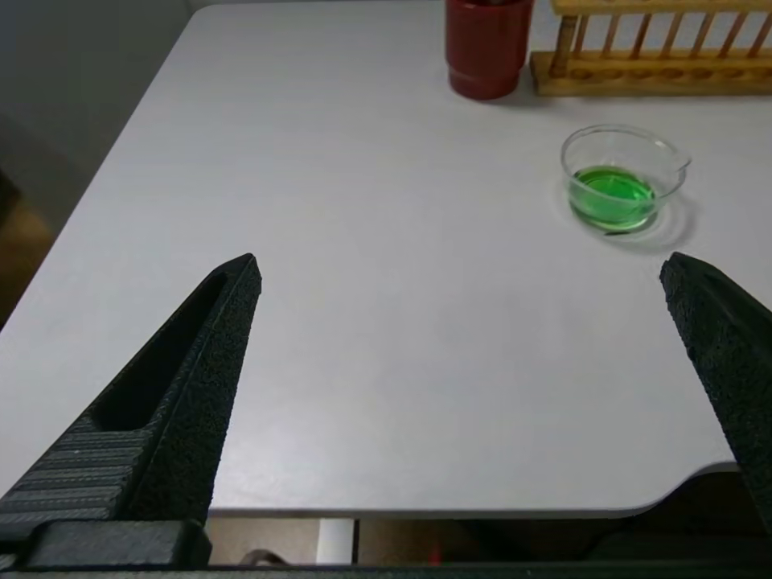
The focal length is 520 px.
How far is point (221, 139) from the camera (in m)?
0.46
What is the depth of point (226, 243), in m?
0.38
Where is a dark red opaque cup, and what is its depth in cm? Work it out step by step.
Position in the image: (486, 25)
Edge pixels: (445, 50), (526, 50)
Span in pixels = 526 - 445 = 81 px
Actual span ≈ 7.3 cm
Depth = focal length * actual span / span in pixels = 520 * 7.3 / 81 = 46.9 cm
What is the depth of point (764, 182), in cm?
41.1
